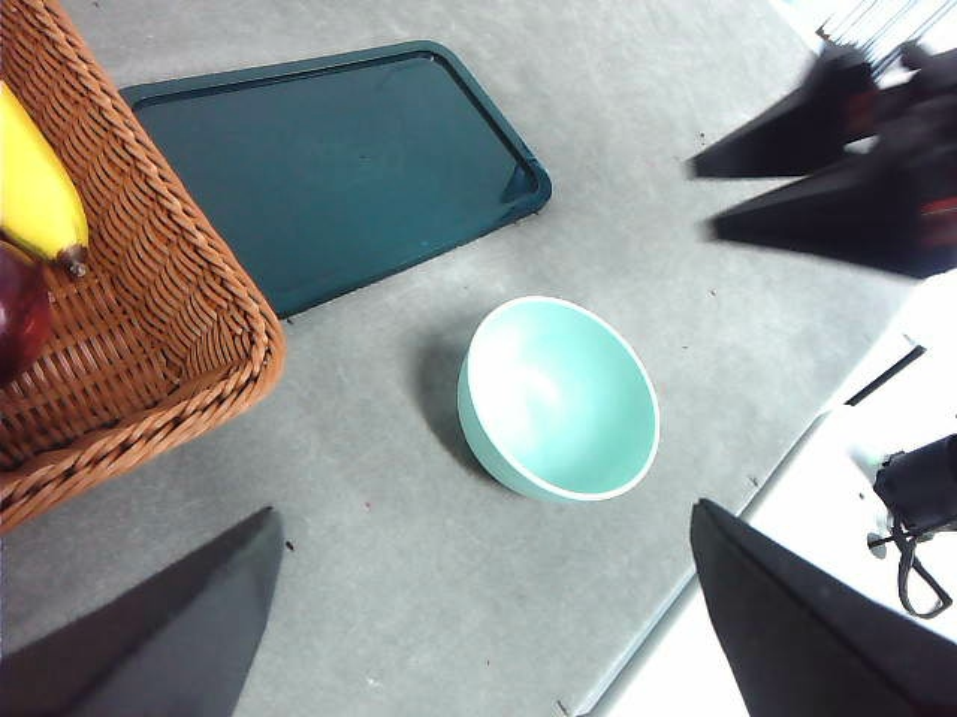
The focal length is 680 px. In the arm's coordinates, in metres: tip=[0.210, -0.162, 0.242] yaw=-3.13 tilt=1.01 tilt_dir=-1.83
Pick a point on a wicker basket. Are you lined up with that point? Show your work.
Wicker basket: pixel (168, 344)
Going straight down, the gripper lands at: (295, 699)
Offset right in the image ≈ -0.086 m
Offset up in the image ≈ 0.145 m
Image right, in the arm's axes = (cos(yaw), sin(yaw)) = (cos(-3.13), sin(-3.13)) = (-1.000, -0.012)
Image up, in the arm's axes = (-sin(yaw), cos(yaw)) = (0.012, -1.000)
Move = offset right * image right + offset up * image up = -0.086 * (-1.000, -0.012) + 0.145 * (0.012, -1.000) = (0.088, -0.144) m
New position = tip + move = (0.210, -0.162) + (0.088, -0.144) = (0.298, -0.306) m
Distance to move = sqrt(0.088^2 + (-0.144)^2) = 0.169 m
Lined up (within 0.02 m)? 0.169 >= 0.02, so no
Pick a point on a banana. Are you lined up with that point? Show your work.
Banana: pixel (41, 209)
Going straight down, the gripper lands at: (295, 699)
Offset right in the image ≈ -0.144 m
Offset up in the image ≈ 0.172 m
Image right, in the arm's axes = (cos(yaw), sin(yaw)) = (cos(-3.13), sin(-3.13)) = (-1.000, -0.012)
Image up, in the arm's axes = (-sin(yaw), cos(yaw)) = (0.012, -1.000)
Move = offset right * image right + offset up * image up = -0.144 * (-1.000, -0.012) + 0.172 * (0.012, -1.000) = (0.146, -0.170) m
New position = tip + move = (0.210, -0.162) + (0.146, -0.170) = (0.356, -0.332) m
Distance to move = sqrt(0.146^2 + (-0.170)^2) = 0.224 m
Lined up (within 0.02 m)? 0.224 >= 0.02, so no
